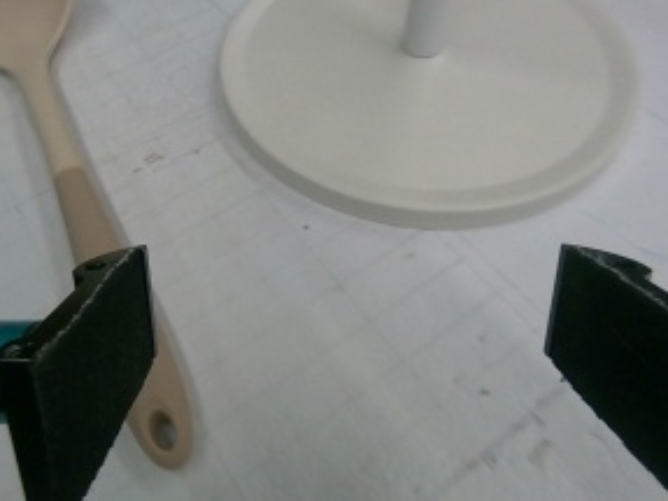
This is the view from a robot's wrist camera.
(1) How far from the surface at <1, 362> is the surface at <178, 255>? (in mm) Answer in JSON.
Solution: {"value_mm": 147}
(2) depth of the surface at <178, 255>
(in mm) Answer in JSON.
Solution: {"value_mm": 205}
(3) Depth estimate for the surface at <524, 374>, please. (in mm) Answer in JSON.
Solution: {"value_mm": 181}
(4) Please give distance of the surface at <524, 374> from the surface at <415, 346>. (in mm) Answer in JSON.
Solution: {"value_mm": 38}
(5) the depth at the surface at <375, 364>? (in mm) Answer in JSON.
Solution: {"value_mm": 182}
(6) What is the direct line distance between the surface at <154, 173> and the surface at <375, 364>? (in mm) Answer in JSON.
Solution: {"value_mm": 133}
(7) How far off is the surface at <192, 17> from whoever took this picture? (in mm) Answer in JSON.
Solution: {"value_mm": 293}
